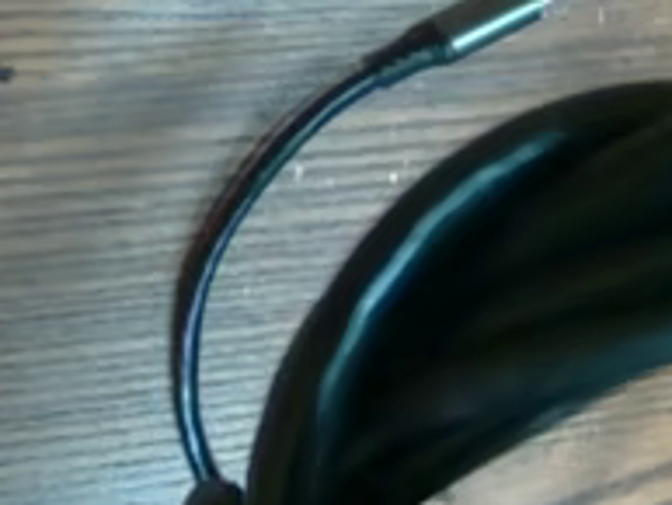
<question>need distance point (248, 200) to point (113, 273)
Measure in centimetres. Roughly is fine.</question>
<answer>~3 centimetres</answer>
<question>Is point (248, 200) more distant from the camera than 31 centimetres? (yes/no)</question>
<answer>No</answer>
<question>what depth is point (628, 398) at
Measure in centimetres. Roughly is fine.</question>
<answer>~26 centimetres</answer>
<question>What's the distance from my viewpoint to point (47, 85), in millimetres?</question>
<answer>~217 millimetres</answer>
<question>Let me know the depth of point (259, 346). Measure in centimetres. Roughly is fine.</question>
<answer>~24 centimetres</answer>
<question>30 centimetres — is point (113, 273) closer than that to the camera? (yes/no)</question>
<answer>Yes</answer>
